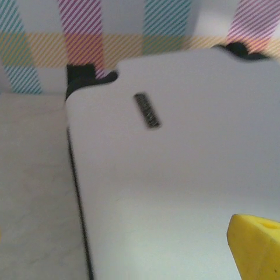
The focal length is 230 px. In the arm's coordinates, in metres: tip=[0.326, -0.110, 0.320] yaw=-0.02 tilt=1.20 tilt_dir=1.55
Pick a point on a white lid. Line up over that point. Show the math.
White lid: pixel (179, 151)
Spot straight below the gripper: (111, 278)
Error right in the image ≈ 0.066 m
Error up in the image ≈ 0.105 m
Image right, in the arm's axes = (cos(yaw), sin(yaw)) = (cos(-0.02), sin(-0.02)) = (1.000, -0.020)
Image up, in the arm's axes = (-sin(yaw), cos(yaw)) = (0.020, 1.000)
Move = error right × image right + error up × image up = 0.066 × (1.000, -0.020) + 0.105 × (0.020, 1.000) = (0.068, 0.104) m
Target = tip + move = (0.326, -0.110) + (0.068, 0.104) = (0.394, -0.006) m
Distance to move = √(0.068² + 0.104²) = 0.124 m
Already lined up (within 0.02 m)? 0.124 ≥ 0.02, so no
